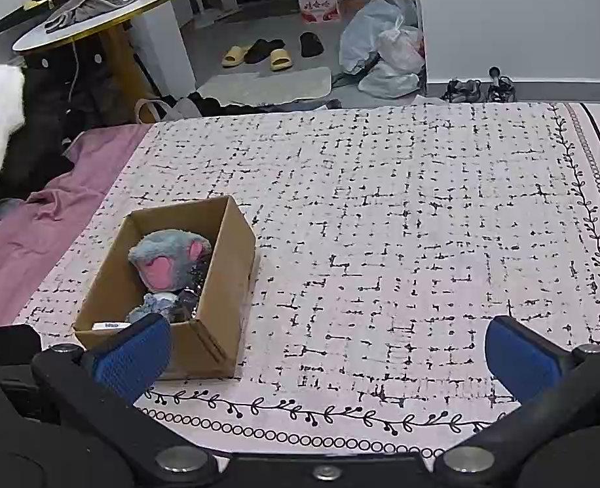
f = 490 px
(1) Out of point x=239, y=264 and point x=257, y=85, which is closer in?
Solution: point x=239, y=264
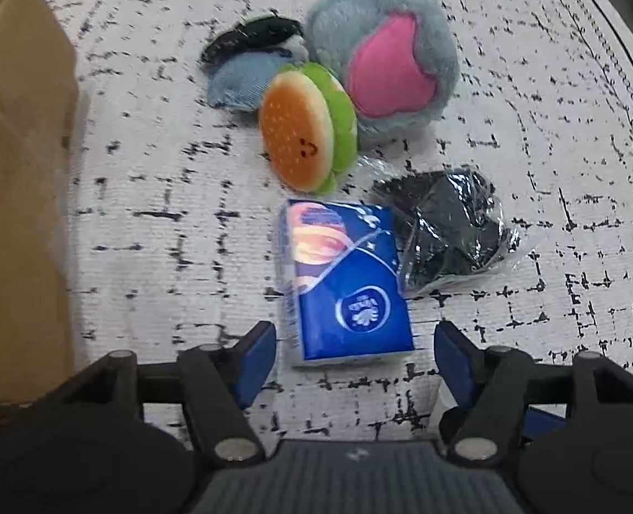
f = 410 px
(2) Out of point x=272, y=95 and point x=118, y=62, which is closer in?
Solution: point x=272, y=95
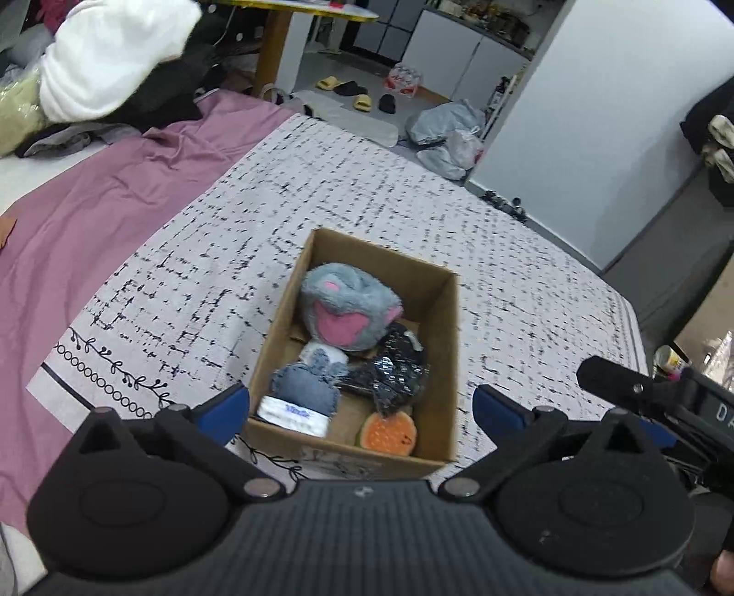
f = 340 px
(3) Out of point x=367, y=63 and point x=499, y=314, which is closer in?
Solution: point x=499, y=314
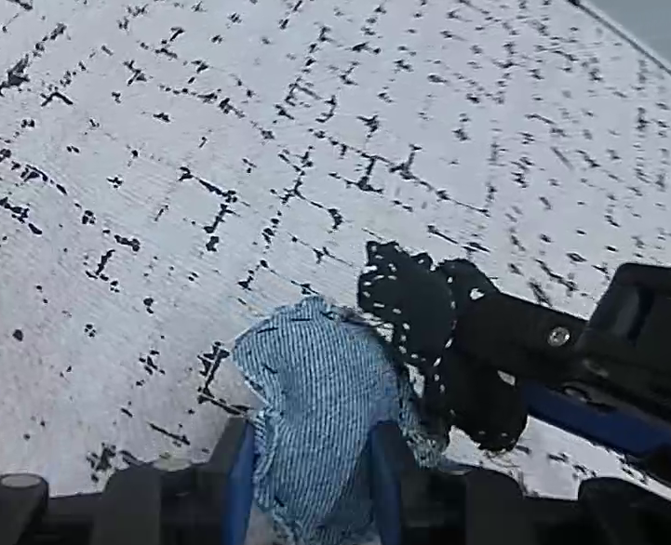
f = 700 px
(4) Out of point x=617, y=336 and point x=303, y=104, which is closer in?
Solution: point x=617, y=336
